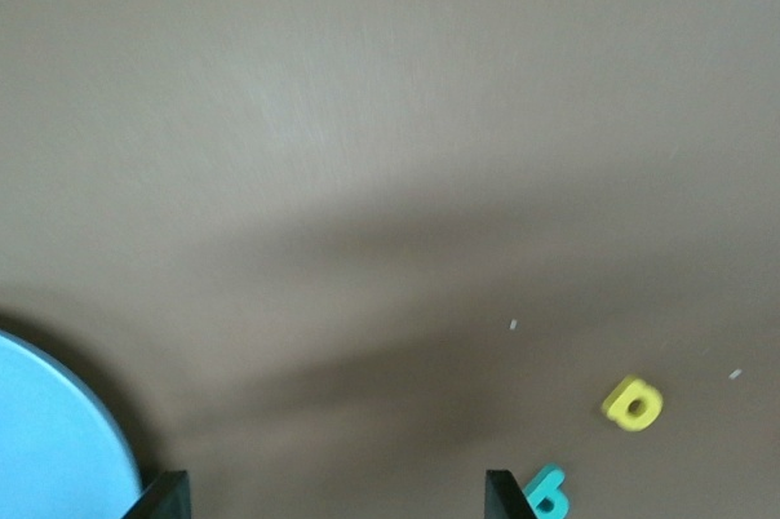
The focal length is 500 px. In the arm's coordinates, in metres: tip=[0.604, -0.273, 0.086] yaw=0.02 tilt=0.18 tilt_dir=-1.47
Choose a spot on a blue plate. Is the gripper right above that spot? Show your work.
Blue plate: at (44, 461)
Spot straight below the gripper: (347, 365)
Error right in the picture ≈ -0.158 m
Error up in the picture ≈ -0.047 m
Picture right, in the arm's axes = (cos(yaw), sin(yaw)) = (cos(0.02), sin(0.02)) = (1.000, 0.020)
Picture up, in the arm's axes = (-sin(yaw), cos(yaw)) = (-0.020, 1.000)
Move = error right × picture right + error up × picture up = -0.158 × (1.000, 0.020) + (-0.047) × (-0.020, 1.000) = (-0.157, -0.050) m
New position = tip + move = (0.604, -0.273) + (-0.157, -0.050) = (0.447, -0.323) m
Distance to move = √((-0.157)² + (-0.050)²) = 0.165 m
Lined up (within 0.02 m)? 0.165 ≥ 0.02, so no
